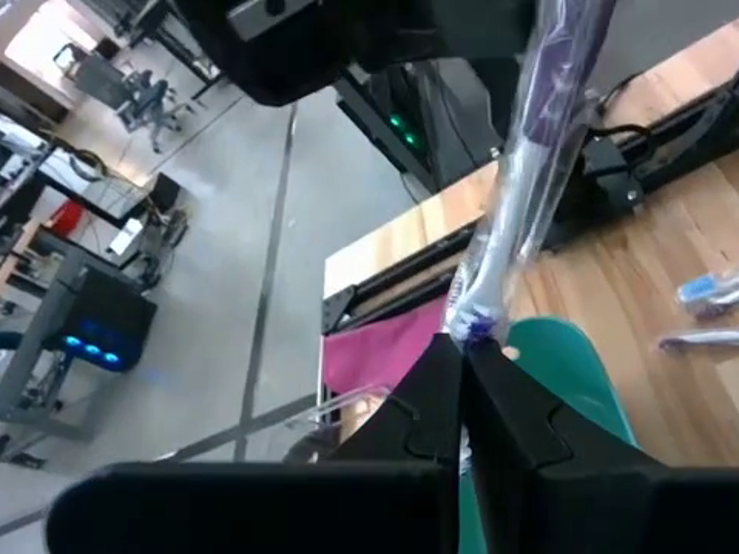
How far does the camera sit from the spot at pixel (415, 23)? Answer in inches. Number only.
6.2
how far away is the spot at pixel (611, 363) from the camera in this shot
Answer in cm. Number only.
44.4
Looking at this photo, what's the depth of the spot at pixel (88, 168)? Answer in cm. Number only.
433.4
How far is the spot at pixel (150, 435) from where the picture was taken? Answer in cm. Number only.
273.3
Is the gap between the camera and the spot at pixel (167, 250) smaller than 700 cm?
yes
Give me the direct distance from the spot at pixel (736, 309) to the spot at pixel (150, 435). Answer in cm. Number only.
287.6
